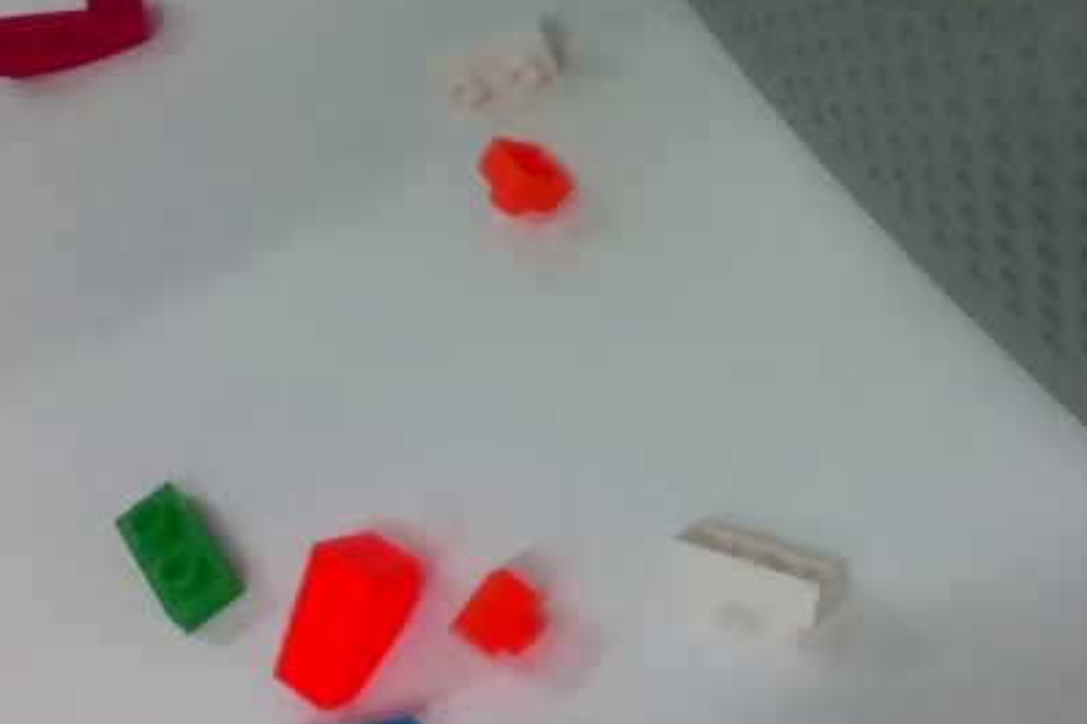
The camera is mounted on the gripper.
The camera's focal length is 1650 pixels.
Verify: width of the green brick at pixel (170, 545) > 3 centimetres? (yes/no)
no
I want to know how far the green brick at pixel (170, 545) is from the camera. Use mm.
375 millimetres
